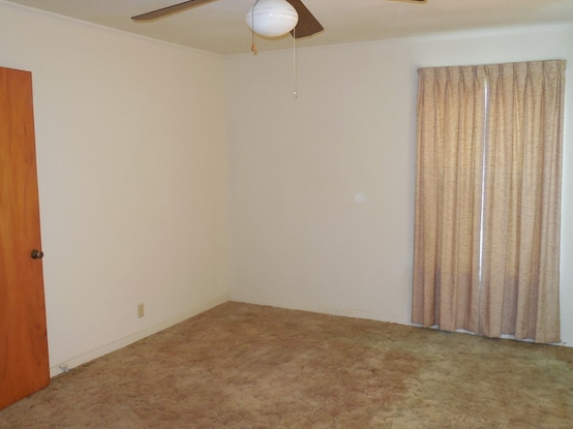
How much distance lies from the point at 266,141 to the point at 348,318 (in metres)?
1.89

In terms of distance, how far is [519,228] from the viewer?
378cm

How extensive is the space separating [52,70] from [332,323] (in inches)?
119

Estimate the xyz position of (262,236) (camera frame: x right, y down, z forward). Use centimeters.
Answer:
(-25, 22, 498)

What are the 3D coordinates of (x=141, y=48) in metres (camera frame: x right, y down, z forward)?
(-1.18, -1.35, 3.97)

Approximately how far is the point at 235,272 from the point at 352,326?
1443 millimetres

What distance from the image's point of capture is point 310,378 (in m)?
3.36

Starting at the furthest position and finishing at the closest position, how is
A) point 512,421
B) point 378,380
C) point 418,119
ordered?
point 418,119 → point 378,380 → point 512,421

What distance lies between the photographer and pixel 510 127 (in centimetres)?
375

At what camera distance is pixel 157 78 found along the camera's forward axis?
4.16 metres

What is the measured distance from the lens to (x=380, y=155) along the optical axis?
4331mm

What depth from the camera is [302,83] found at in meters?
4.57

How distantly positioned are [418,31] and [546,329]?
255 centimetres

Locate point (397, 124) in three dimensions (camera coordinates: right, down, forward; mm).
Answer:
(970, -785, 4230)

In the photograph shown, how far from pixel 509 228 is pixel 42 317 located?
3.46 metres

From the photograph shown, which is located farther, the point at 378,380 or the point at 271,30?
the point at 378,380

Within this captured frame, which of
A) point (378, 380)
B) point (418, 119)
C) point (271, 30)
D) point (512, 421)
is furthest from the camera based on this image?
point (418, 119)

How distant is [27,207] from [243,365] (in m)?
1.82

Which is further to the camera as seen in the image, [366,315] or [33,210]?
[366,315]

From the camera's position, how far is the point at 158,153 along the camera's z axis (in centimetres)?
423

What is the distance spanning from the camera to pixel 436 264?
4.12m

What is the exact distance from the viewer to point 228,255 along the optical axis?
5.18 metres

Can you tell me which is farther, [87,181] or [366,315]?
[366,315]
